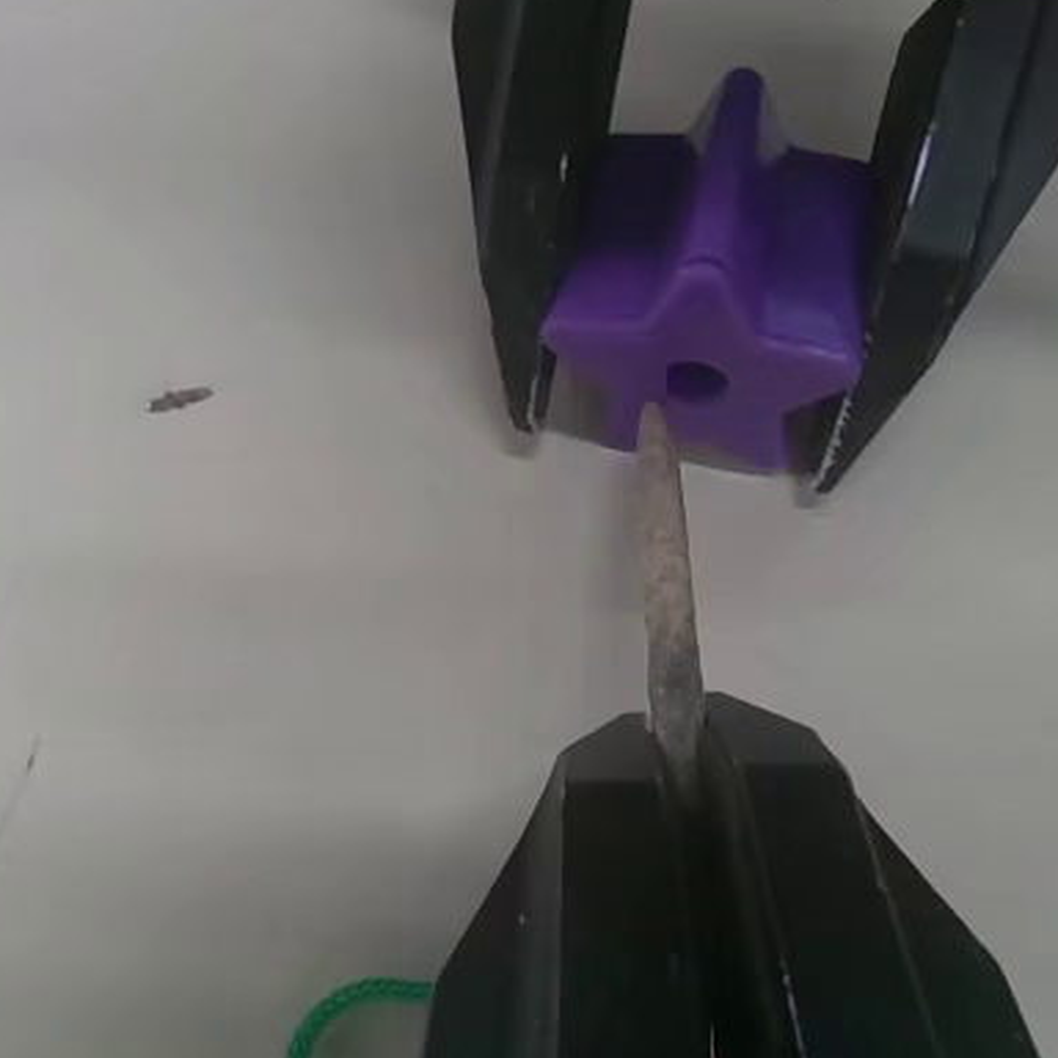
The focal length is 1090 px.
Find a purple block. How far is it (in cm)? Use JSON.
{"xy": [709, 293], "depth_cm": 10.3}
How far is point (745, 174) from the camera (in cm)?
10.9
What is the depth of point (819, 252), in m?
0.109
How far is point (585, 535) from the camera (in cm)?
12.1
